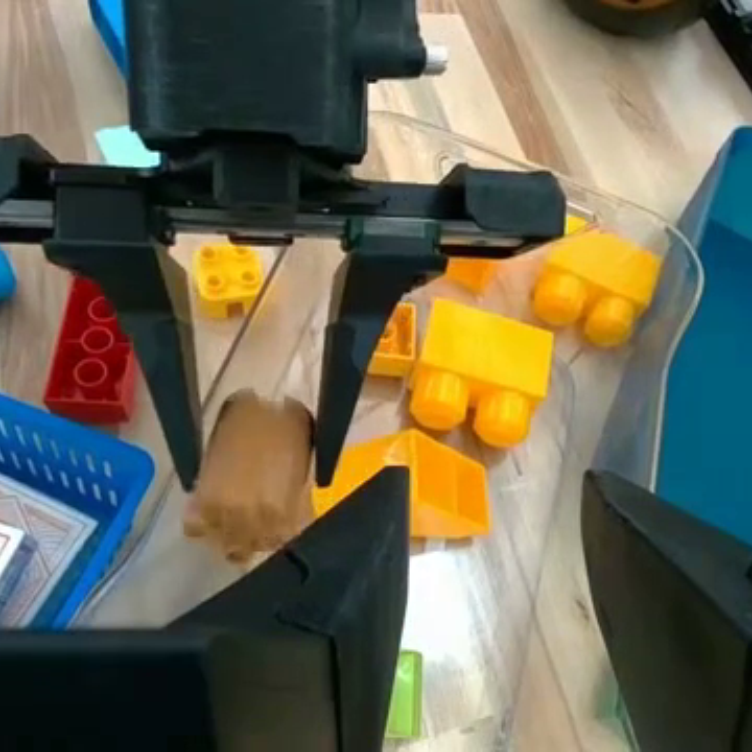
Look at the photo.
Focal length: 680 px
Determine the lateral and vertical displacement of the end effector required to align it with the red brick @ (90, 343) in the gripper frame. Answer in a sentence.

Move 16.6 cm to the left and 3.5 cm down.

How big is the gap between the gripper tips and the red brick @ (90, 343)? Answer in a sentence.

It measures 25.7 cm.

